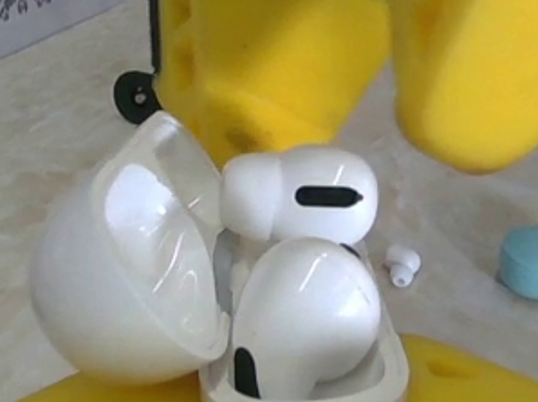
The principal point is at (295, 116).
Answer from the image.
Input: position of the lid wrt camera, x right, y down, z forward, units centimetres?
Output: (-1.6, 1.5, 6.6)
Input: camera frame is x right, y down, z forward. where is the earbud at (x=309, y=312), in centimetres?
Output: (0.1, 2.0, 7.1)
